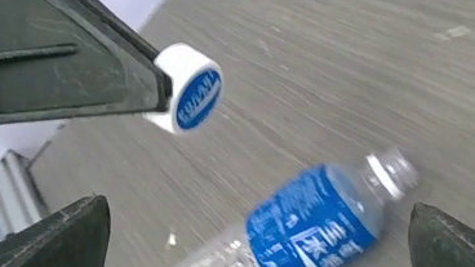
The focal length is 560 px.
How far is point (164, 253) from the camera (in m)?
0.500
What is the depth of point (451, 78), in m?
0.406
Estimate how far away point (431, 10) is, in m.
0.449
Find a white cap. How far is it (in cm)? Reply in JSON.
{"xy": [192, 71], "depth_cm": 19.2}
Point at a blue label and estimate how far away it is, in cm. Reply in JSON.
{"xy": [306, 231], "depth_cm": 34.3}
